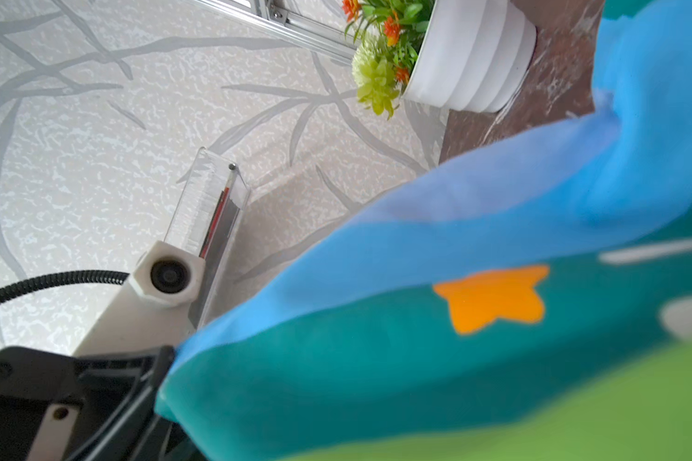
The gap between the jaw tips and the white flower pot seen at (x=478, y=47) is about 14 inches.
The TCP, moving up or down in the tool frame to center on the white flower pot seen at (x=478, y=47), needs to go 5 inches up.
